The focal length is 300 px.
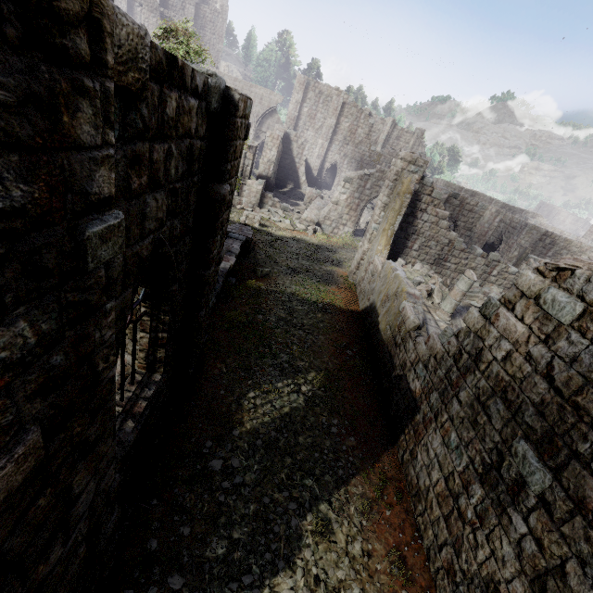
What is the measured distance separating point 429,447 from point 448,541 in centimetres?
168

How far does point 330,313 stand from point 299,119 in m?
35.3

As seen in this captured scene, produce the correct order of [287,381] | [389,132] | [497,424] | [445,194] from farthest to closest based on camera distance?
[389,132] → [445,194] → [287,381] → [497,424]

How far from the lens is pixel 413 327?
896 centimetres

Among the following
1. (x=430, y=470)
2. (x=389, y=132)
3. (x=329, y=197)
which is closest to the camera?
(x=430, y=470)

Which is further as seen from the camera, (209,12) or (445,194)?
(209,12)

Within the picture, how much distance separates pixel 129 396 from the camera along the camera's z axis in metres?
5.02

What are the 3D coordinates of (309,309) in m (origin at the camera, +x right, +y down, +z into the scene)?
(0.56, 0.60, 13.20)

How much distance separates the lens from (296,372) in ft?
30.8

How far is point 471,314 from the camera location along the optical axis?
6.66 metres

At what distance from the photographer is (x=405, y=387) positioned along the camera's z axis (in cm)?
838

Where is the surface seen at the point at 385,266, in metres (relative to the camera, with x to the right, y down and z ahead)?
(3.88, -1.31, 12.85)

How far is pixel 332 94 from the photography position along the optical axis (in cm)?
3753

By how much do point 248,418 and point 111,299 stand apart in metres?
6.09

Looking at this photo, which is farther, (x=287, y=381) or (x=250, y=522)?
(x=287, y=381)

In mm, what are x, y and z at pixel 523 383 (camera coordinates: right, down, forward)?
(3770, 1436, 4914)

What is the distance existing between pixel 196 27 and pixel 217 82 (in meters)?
62.0

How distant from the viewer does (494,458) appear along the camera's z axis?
5.04 m

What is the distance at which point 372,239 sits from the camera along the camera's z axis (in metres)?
16.4

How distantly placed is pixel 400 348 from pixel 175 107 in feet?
27.8

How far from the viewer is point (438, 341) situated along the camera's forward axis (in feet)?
24.7

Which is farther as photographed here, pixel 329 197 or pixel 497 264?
pixel 329 197

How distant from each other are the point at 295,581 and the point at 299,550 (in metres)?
0.44
